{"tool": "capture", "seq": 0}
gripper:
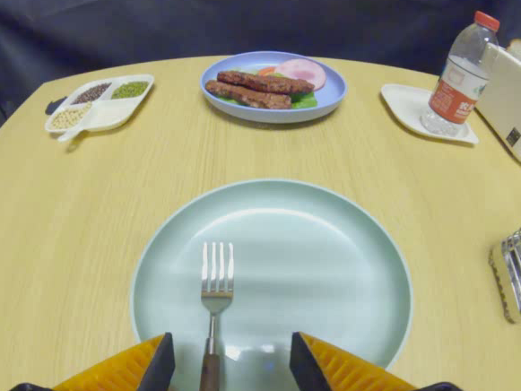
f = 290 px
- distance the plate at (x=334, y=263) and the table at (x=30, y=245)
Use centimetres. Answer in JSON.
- {"answer_cm": 29.9}
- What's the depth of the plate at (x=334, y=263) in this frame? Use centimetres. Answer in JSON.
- {"answer_cm": 22.3}
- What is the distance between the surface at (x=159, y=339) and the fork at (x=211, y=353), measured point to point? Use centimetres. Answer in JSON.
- {"answer_cm": 4.4}
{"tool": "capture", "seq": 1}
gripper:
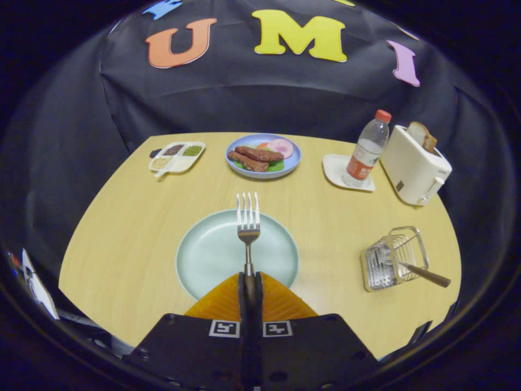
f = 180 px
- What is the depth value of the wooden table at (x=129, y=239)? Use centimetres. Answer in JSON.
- {"answer_cm": 29.6}
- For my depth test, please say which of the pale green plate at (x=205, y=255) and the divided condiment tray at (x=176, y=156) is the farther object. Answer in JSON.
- {"answer": "divided condiment tray"}
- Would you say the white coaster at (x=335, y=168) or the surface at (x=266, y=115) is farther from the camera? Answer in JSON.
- {"answer": "surface at (x=266, y=115)"}
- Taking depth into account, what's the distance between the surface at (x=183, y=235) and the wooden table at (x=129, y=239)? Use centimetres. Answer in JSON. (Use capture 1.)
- {"answer_cm": 14.0}
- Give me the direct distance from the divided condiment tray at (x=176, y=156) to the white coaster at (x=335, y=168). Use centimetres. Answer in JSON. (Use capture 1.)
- {"answer_cm": 47.0}
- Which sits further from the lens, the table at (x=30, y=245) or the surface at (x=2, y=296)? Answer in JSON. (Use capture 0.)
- {"answer": "table at (x=30, y=245)"}
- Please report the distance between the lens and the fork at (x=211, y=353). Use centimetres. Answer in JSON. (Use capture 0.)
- {"answer_cm": 15.7}
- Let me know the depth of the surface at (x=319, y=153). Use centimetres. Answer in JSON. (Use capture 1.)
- {"answer_cm": 51.9}
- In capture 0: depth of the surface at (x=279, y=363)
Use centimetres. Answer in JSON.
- {"answer_cm": 16.7}
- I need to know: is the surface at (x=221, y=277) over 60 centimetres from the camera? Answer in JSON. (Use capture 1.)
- {"answer": false}
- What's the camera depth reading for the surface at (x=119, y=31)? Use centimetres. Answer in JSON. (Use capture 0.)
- {"answer_cm": 50.2}
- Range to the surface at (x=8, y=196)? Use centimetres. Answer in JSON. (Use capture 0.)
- {"answer_cm": 27.0}
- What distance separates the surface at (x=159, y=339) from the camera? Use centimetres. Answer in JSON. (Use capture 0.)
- {"answer_cm": 13.0}
